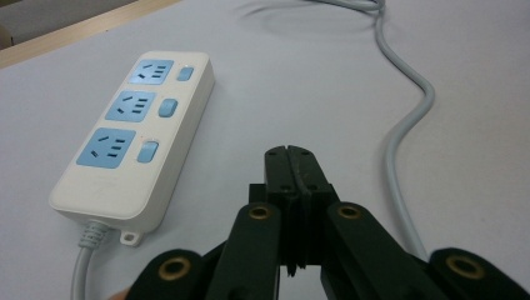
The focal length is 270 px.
Quick one: the power strip narrower than 0.04 m? (yes/no)
Answer: no
Hey, how would you shift the blue switch at (149,146) so it ends up where the power strip at (113,190) is? Use the camera's left/right, up/down and forward/back. Answer in m.
Answer: 0.017 left; 0.029 down; 0.018 back
